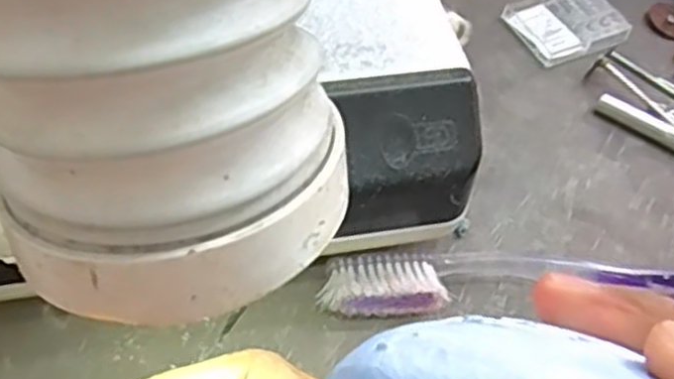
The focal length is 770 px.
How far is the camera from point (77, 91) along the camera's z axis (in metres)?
0.102

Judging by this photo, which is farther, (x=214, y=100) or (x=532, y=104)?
(x=532, y=104)

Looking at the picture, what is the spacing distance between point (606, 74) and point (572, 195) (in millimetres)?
66

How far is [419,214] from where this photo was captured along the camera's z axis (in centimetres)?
23.0

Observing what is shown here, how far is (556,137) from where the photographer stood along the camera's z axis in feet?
0.993

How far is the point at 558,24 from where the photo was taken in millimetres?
334

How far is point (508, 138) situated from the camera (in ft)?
0.982

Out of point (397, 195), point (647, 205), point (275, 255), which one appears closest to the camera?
point (275, 255)

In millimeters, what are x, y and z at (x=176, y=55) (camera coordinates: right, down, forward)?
(-21, -18, 101)

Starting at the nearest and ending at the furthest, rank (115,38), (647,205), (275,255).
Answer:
(115,38), (275,255), (647,205)

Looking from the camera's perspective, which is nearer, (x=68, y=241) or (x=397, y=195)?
(x=68, y=241)

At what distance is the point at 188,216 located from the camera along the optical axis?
0.114 m

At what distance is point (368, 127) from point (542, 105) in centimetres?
12.2

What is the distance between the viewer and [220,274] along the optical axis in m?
0.119

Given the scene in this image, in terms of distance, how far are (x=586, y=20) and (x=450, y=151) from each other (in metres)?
0.150

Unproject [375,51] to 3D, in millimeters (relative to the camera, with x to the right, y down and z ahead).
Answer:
(11, -40, 224)

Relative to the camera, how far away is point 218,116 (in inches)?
4.26

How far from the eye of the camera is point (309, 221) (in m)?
0.127

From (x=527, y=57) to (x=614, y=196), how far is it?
73 mm

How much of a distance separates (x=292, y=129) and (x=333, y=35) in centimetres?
10.7

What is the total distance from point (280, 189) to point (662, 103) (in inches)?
9.49

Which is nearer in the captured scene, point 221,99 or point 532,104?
point 221,99

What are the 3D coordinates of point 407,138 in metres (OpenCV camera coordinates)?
(0.020, -0.015, 0.219)
